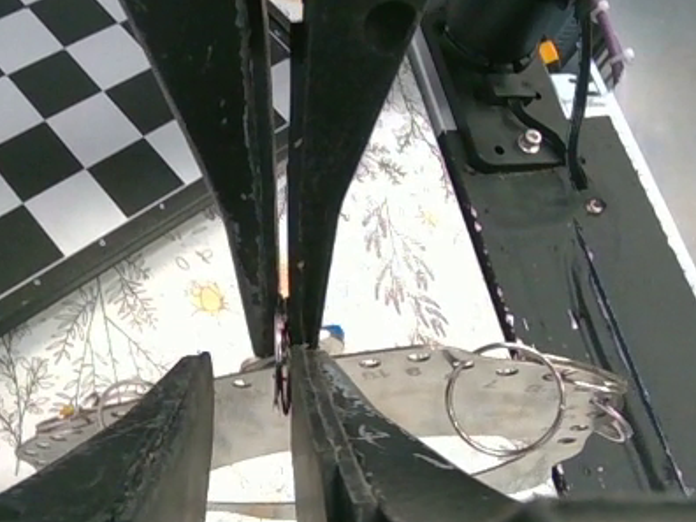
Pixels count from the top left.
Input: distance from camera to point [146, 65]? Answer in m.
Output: It's roughly 0.403 meters from the lens.
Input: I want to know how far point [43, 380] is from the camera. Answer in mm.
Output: It's roughly 328 millimeters from the lens.
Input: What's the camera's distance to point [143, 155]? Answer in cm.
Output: 37.5 centimeters.
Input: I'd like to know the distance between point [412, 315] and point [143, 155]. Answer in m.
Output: Roughly 0.161 meters in a straight line.
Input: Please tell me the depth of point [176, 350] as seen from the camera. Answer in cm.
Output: Looks like 35.3 centimeters.
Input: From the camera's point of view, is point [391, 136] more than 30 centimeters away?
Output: yes
